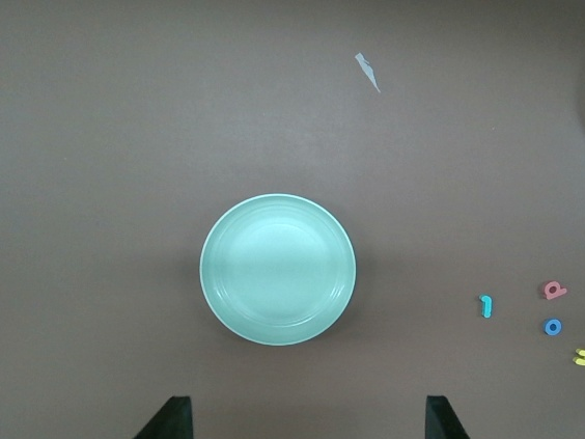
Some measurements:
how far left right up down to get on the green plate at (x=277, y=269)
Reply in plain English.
Correction is 67 millimetres to the left and 9 millimetres up.
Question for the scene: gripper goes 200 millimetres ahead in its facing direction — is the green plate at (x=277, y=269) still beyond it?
Yes.
